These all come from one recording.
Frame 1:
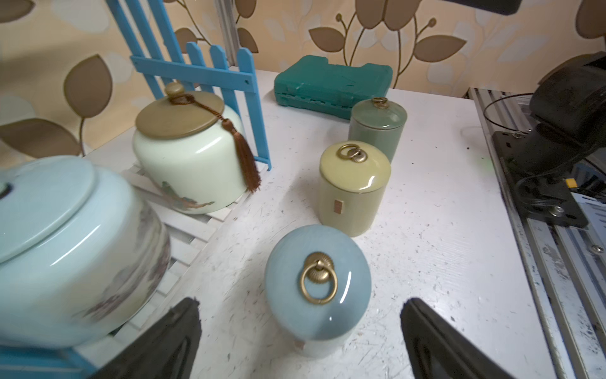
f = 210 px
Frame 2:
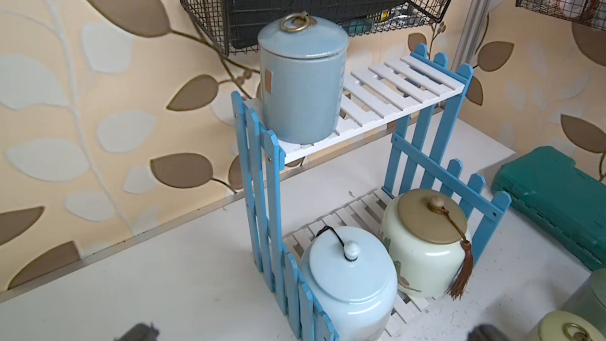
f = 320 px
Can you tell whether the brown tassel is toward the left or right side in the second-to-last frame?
left
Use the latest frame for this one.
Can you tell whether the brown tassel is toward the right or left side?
right
